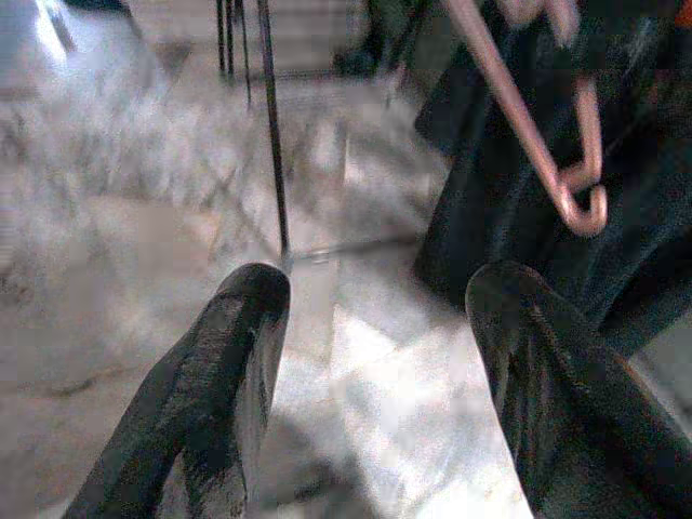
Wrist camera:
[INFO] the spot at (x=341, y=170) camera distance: 118.2 cm
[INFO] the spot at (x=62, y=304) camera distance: 84.4 cm
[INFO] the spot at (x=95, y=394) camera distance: 77.4 cm
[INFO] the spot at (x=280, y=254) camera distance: 94.3 cm
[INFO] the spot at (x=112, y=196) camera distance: 100.3 cm
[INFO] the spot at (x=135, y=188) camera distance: 102.7 cm
